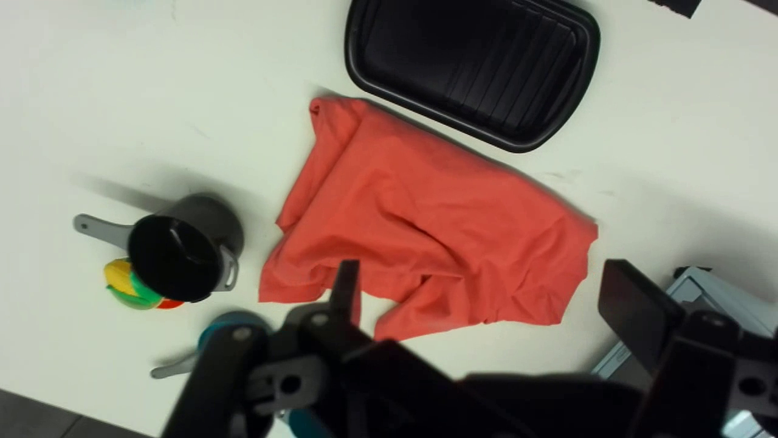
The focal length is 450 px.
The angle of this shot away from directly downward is 26°.
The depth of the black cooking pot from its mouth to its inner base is 8 centimeters.
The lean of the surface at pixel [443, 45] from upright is 89°.
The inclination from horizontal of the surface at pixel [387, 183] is 4°.
